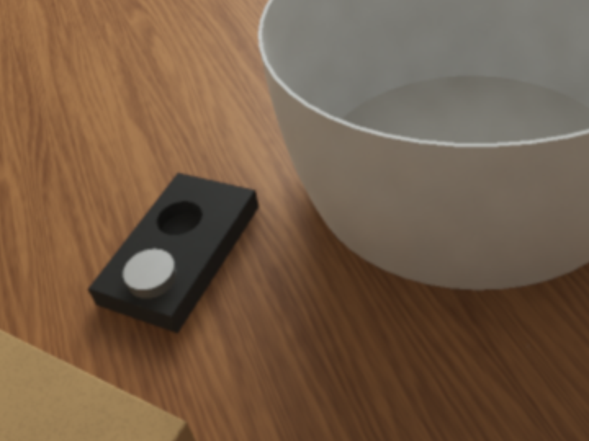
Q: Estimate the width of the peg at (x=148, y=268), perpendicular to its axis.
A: approximately 2.9 cm
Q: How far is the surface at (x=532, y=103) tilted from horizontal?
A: approximately 0°
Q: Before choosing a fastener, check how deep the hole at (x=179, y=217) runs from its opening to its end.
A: approximately 1.1 cm
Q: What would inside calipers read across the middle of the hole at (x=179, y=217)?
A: approximately 2.9 cm
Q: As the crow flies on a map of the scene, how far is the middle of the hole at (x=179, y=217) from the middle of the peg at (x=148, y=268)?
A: approximately 4.7 cm
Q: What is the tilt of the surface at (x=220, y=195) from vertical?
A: approximately 90°
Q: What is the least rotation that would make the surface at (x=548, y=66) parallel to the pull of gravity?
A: approximately 16°
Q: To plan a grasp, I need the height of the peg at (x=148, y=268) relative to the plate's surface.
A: approximately 0.8 cm
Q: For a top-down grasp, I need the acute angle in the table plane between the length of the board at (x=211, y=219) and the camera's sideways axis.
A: approximately 66°
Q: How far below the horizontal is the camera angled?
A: approximately 46°
